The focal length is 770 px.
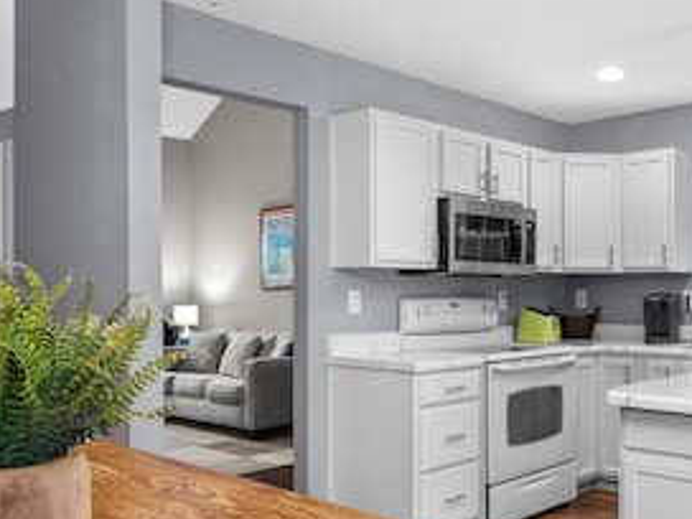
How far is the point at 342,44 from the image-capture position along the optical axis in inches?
162

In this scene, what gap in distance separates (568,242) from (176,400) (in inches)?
153

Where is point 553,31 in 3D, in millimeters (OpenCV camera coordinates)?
(1000, -1094, 3641)

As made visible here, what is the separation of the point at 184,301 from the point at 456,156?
5.60m

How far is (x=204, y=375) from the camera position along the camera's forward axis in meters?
7.35

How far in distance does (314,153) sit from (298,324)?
2.90 ft

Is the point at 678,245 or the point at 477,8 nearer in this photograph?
the point at 477,8

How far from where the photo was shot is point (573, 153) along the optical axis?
5234mm

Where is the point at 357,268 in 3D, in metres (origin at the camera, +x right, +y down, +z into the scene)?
(0.08, 0.05, 4.18)

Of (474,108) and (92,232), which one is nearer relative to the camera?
(92,232)

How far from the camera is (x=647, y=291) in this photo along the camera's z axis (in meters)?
5.05

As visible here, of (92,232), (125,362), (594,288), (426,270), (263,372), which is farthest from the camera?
(263,372)

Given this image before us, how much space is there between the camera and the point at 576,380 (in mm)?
4402

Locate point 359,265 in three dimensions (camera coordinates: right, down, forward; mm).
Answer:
(95, 37, 4045)

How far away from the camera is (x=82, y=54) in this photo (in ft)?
11.5

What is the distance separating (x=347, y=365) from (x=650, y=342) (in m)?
2.11

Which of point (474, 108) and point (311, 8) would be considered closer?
point (311, 8)

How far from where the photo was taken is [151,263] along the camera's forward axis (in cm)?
326

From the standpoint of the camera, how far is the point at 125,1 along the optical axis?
326 centimetres

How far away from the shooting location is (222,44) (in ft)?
12.7

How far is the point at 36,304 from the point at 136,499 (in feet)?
1.86

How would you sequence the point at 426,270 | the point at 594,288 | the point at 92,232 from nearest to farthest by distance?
the point at 92,232 → the point at 426,270 → the point at 594,288

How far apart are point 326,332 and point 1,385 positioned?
3198 millimetres
